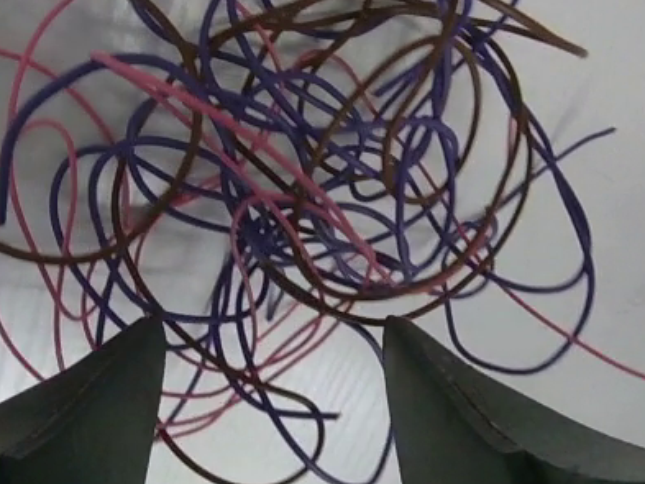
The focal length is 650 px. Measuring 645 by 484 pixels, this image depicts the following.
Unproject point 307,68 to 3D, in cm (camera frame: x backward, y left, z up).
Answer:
(-16.7, 0.4, 4.5)

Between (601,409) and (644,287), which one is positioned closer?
(644,287)

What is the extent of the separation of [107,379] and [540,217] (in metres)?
0.191

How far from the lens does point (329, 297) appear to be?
0.692 ft

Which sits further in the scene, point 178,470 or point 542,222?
point 542,222

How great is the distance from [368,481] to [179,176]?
18.2 cm

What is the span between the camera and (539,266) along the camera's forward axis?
264 millimetres

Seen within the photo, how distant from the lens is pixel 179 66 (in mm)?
149

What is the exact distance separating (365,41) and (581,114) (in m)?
0.099

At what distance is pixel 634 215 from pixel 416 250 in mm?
117

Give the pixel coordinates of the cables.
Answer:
(291, 181)

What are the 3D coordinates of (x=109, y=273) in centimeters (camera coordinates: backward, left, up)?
(-16.6, 5.6, -0.8)

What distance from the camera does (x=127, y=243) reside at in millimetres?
158

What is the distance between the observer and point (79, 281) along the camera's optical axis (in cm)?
16.0

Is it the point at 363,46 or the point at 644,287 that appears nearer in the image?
the point at 363,46

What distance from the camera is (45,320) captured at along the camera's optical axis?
6.42 inches

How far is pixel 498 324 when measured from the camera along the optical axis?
0.271m

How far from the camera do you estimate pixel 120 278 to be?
165 millimetres
